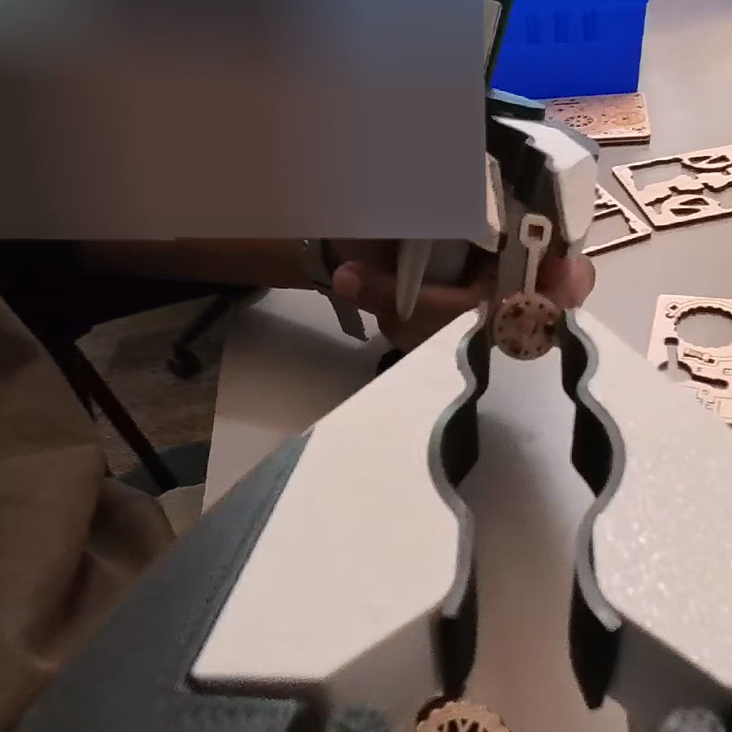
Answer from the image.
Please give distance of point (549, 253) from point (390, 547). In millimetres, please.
89
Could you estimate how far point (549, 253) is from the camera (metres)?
0.143
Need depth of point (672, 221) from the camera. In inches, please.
14.7
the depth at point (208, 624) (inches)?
2.9
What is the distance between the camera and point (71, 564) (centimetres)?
27.6
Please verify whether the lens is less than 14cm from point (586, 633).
Yes
